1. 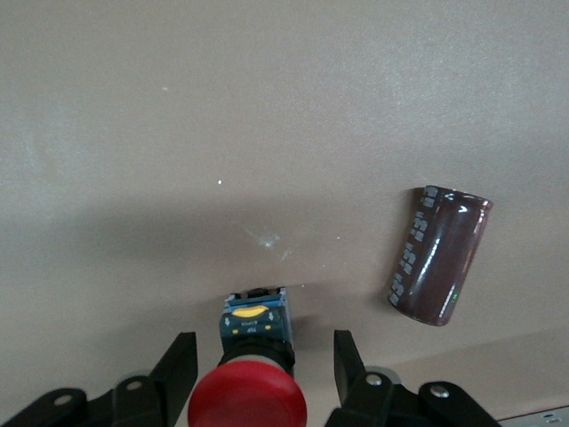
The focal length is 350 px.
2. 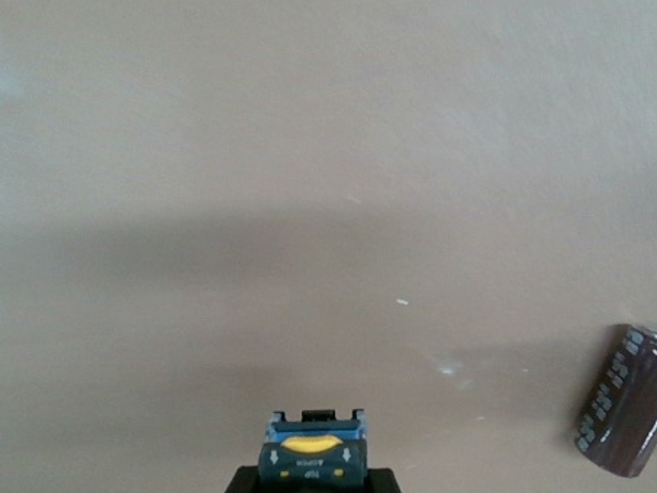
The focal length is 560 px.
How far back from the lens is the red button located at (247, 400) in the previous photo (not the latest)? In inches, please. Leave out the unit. 4
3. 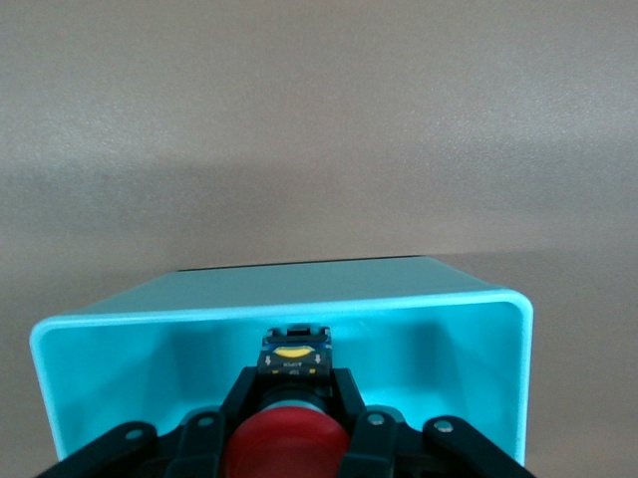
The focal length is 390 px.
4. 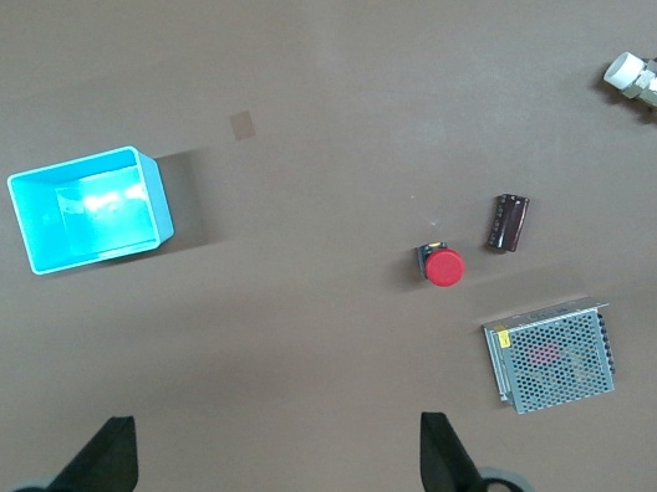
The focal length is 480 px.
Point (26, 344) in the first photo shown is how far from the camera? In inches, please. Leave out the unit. 7
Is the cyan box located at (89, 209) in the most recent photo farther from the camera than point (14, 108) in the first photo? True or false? True.
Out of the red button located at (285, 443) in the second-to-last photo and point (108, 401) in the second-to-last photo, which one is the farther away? point (108, 401) in the second-to-last photo
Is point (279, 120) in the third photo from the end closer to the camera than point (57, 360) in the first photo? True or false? False.
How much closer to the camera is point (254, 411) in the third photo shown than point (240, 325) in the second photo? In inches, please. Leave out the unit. 5
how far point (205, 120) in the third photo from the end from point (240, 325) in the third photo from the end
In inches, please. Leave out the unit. 4
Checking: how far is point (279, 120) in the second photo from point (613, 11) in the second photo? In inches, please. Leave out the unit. 6
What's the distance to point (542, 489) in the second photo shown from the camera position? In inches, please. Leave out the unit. 10
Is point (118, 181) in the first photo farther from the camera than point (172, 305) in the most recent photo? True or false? False.
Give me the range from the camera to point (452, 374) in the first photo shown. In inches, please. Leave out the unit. 7
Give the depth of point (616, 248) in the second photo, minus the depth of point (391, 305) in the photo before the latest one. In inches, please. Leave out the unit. 5
